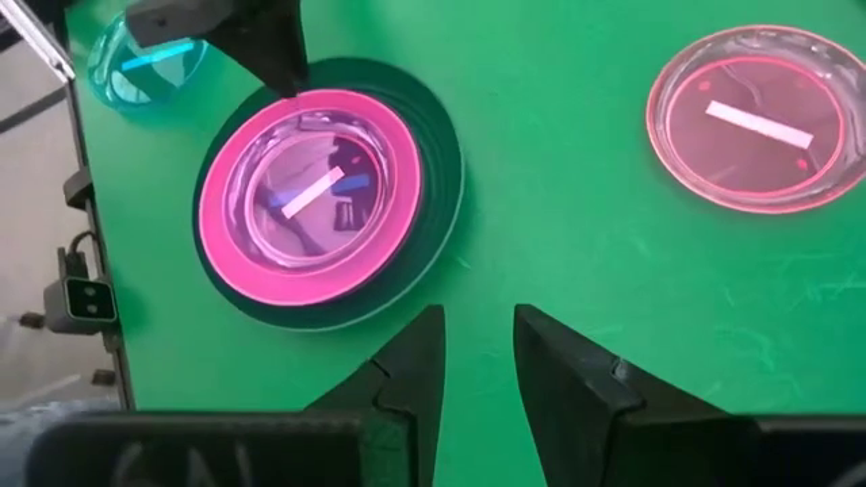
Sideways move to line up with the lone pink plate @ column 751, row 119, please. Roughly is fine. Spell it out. right: twenty-three centimetres
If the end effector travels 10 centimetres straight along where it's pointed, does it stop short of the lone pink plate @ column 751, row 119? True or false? true
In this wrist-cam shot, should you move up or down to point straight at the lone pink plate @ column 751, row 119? up
